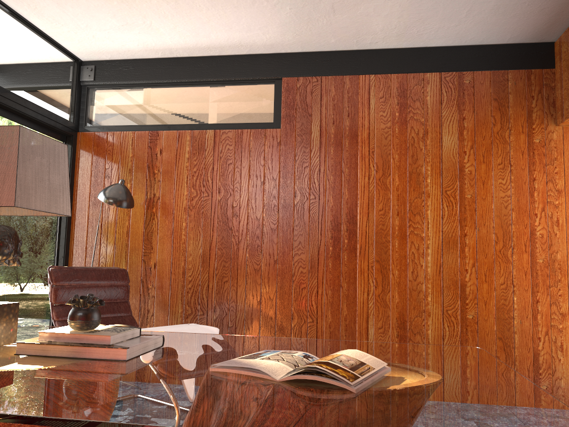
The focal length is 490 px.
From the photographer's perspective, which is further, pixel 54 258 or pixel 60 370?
pixel 54 258

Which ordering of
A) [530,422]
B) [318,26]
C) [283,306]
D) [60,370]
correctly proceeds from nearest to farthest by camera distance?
[530,422]
[60,370]
[318,26]
[283,306]

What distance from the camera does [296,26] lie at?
3.43 m

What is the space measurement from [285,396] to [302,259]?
8.38 ft

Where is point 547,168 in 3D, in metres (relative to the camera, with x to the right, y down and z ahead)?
(1.85, -0.31, 3.47)

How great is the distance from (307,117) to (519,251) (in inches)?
71.0

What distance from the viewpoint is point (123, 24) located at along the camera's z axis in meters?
3.46

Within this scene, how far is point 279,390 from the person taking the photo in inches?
46.0

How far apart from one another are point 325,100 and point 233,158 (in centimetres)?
84

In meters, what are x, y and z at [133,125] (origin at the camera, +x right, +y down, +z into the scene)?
(-1.23, -0.72, 4.00)

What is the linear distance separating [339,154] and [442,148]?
750 mm

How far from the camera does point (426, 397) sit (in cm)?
113

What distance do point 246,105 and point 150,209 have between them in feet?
3.65

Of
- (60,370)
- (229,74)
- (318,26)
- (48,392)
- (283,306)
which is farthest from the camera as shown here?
(229,74)

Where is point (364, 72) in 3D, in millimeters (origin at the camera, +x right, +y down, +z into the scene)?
(604, -1068, 3736)

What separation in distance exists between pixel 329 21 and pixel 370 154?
0.98 metres

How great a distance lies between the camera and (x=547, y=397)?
116cm

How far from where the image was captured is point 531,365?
11.0 feet

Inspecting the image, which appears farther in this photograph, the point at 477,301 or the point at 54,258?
the point at 54,258

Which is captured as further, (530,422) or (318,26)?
(318,26)

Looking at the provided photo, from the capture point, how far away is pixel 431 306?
3488mm

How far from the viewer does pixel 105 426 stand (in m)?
0.91

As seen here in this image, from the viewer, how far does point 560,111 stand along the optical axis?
342cm
